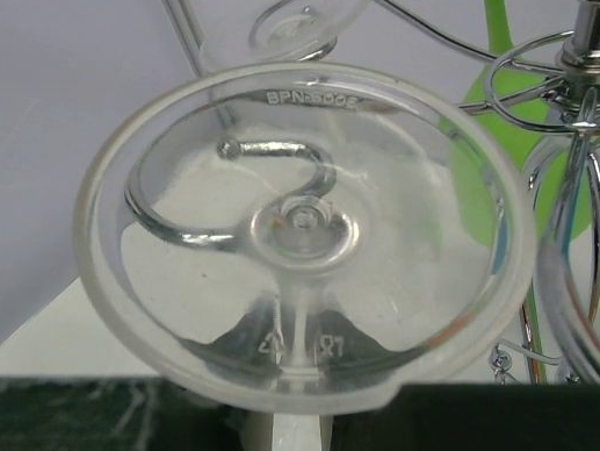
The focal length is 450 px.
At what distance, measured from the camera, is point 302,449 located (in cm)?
38.5

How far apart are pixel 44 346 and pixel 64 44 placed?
0.41 m

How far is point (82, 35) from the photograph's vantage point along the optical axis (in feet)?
2.14

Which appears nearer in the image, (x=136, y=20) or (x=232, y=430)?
(x=232, y=430)

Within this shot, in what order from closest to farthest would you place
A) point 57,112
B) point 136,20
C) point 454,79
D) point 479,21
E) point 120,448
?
point 120,448 < point 479,21 < point 454,79 < point 57,112 < point 136,20

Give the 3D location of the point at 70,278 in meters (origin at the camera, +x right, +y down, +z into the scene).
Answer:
(-0.375, 0.086, 0.731)

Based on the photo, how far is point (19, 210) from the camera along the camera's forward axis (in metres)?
0.65

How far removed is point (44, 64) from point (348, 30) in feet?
1.35

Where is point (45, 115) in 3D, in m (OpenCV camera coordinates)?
(-0.358, -0.154, 0.641)

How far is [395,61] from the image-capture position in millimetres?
579

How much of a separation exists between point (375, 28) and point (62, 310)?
545 millimetres

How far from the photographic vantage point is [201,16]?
737mm

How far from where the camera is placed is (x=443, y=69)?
1.795ft

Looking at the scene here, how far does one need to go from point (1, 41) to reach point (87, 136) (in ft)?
0.53

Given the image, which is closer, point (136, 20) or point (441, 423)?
point (441, 423)

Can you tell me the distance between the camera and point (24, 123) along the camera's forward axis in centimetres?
62.2

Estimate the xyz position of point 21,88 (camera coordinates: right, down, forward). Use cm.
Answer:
(-37.1, -18.1, 60.8)

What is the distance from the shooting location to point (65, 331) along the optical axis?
0.57 meters

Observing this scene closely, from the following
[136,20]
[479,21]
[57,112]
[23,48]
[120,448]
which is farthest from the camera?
[136,20]

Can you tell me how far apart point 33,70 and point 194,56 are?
0.857ft

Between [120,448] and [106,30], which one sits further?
[106,30]

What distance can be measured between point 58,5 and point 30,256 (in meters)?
0.35

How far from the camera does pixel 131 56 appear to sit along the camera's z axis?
71.6 centimetres
